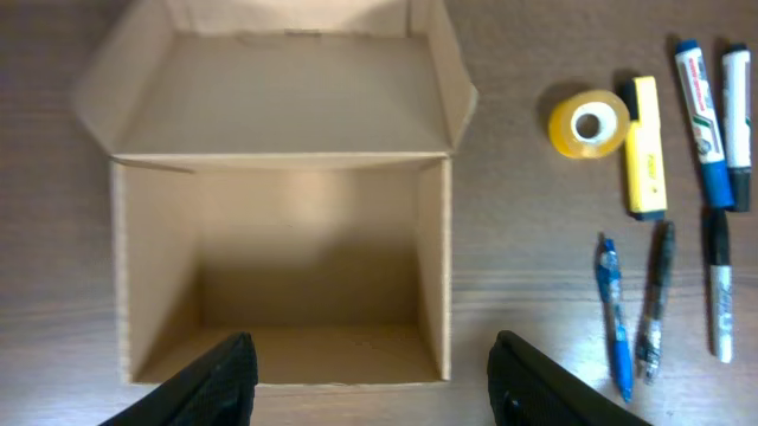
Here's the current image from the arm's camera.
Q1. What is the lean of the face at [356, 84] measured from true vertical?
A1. Approximately 45 deg.

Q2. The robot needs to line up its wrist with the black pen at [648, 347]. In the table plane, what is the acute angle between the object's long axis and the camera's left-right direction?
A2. Approximately 85 deg.

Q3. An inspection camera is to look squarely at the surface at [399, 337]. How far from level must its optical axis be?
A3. Approximately 0 deg.

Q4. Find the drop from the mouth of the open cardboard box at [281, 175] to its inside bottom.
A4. Approximately 97mm.

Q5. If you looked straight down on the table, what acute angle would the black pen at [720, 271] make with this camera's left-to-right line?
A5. Approximately 84 deg.

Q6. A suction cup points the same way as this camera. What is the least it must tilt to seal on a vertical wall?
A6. Approximately 86 deg.

